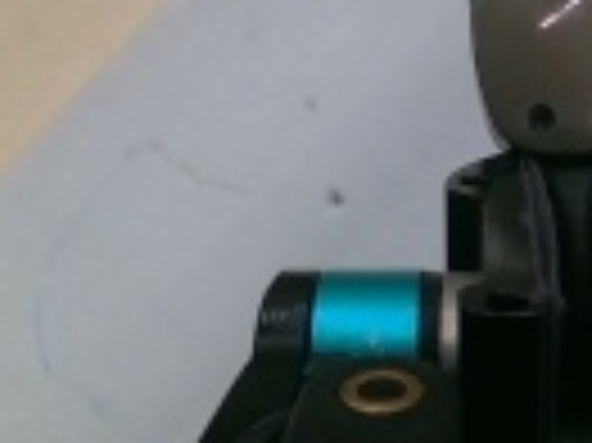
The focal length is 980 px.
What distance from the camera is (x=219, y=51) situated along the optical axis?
325 millimetres

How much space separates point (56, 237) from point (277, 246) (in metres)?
0.071

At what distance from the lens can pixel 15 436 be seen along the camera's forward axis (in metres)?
0.304

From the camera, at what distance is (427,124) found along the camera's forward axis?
0.299 meters

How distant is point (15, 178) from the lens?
329 millimetres

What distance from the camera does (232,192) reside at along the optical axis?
0.308m

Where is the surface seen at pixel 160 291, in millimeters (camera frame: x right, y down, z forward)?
(-39, 21, 305)

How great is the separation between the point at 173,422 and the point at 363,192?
0.086 m

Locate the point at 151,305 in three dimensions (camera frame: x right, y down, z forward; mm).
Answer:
(-41, 25, 304)

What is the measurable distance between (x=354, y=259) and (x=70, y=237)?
0.090 m

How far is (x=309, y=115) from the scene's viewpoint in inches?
12.19

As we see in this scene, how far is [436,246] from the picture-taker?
286 mm

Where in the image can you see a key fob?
(571, 56)

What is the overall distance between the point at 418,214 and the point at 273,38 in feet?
0.256

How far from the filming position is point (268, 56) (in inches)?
12.57
